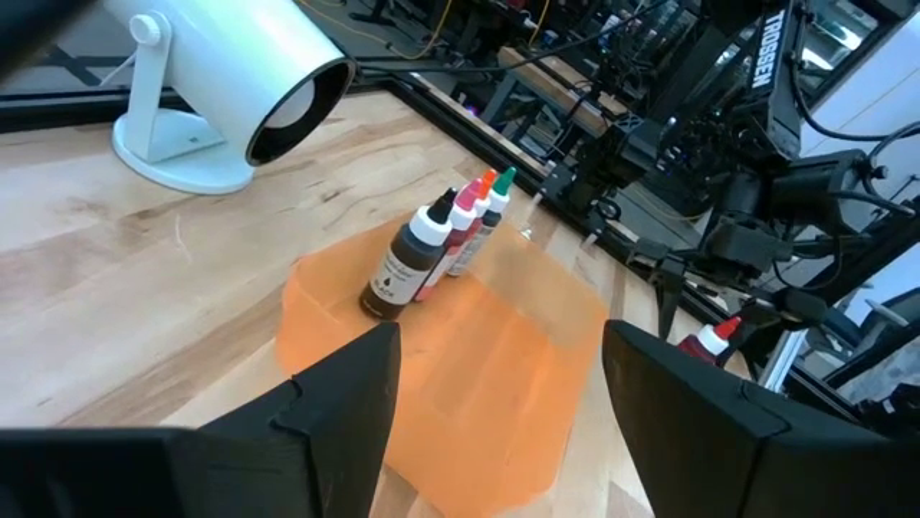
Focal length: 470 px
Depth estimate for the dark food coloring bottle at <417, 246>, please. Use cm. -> 33.2 centimeters
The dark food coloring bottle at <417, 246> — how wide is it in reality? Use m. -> 0.033 meters
